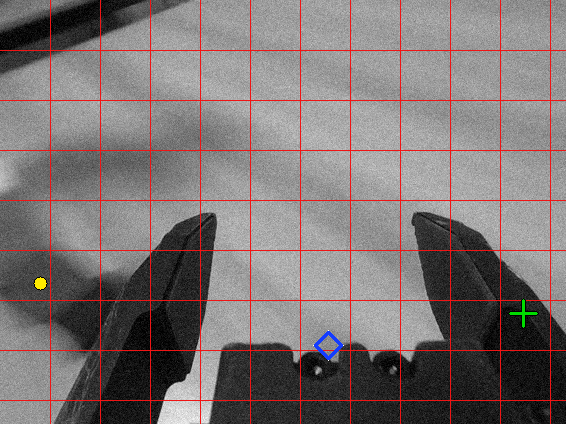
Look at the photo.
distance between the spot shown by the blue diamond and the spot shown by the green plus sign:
14.4 cm
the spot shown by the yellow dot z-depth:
19.7 cm
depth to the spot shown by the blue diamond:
20.5 cm
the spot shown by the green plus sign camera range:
7.5 cm
